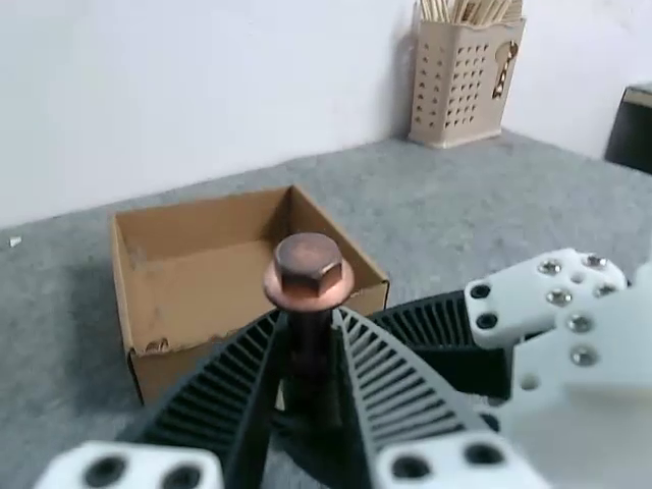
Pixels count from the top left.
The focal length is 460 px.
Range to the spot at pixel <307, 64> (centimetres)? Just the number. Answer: 52.9
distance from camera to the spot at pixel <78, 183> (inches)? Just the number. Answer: 17.3
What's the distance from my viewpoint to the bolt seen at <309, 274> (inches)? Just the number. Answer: 4.0
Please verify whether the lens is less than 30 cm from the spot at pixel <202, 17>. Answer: No
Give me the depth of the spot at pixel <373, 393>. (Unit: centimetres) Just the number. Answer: 9.1
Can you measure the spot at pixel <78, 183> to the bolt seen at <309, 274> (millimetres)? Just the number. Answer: 416
